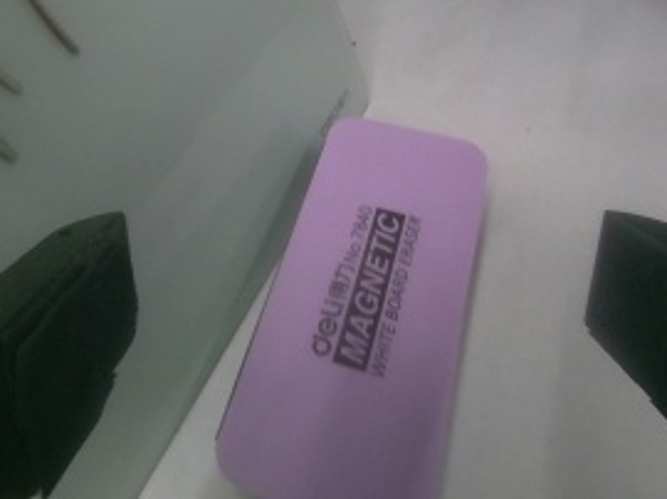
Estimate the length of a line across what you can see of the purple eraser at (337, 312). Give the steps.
Physical span: about 5.1 cm
Endpoints: (268, 302), (464, 331)
Apparent span = sqrt((464 - 268)^2 + (331 - 302)^2) = 198 px
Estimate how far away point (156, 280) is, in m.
0.135
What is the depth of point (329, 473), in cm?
12.0
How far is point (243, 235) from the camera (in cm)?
16.1
